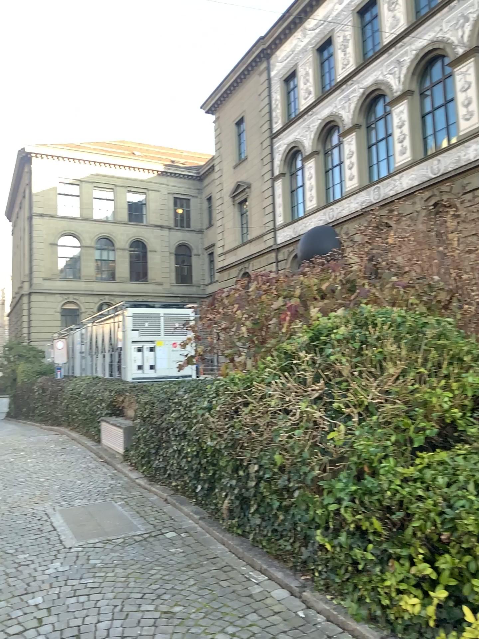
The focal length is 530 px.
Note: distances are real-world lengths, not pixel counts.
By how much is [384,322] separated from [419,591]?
1.91 meters

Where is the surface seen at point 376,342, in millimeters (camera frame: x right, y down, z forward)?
(1043, 222, 4000)

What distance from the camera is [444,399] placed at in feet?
11.0

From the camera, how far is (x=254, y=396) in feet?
15.5

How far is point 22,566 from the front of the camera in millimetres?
4277

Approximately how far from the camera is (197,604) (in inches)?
140

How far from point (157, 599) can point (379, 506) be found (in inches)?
66.0

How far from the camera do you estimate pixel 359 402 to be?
12.5 feet

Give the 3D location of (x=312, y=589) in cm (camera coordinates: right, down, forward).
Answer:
(50, 188, 360)

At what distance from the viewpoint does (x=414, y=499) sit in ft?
9.90

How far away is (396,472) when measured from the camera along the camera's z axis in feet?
10.5

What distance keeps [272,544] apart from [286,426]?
921 millimetres

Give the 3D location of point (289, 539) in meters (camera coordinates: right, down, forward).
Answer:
(0.38, 1.70, 3.97)

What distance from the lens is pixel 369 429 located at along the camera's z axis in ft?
11.6

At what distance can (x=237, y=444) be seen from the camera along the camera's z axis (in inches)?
196
